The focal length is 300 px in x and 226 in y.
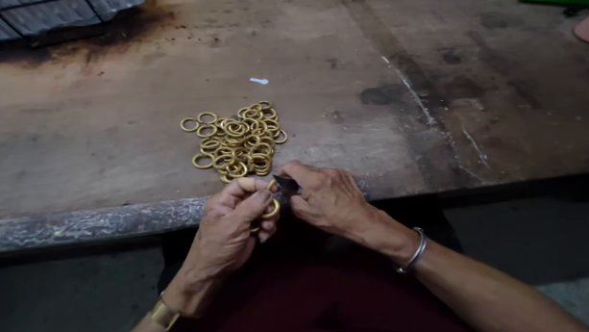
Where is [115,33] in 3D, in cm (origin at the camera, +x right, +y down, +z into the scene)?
(-35.6, -34.0, 51.6)

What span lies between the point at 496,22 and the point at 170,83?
63.8 centimetres

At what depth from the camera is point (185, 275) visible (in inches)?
12.06

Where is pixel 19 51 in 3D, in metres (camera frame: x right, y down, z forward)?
(-0.537, -0.285, 0.497)

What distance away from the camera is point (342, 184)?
33.9 cm

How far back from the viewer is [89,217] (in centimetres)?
39.4

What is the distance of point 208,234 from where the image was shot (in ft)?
0.993

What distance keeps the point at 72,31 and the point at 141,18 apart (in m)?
0.142

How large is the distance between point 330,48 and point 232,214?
41.7 centimetres

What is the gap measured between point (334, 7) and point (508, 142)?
0.449 metres

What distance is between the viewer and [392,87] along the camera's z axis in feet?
1.611

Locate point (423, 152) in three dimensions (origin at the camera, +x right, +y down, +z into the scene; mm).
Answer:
(179, -28, 450)

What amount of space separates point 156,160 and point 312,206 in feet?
0.784

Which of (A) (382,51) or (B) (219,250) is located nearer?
(B) (219,250)

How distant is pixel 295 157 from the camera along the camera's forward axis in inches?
17.08

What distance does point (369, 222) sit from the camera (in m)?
0.325

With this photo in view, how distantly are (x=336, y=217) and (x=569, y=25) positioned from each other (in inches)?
27.18

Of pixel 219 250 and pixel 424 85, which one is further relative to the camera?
pixel 424 85

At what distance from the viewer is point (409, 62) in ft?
1.691

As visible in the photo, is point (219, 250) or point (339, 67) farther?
point (339, 67)

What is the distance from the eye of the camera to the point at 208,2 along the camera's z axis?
0.555 metres
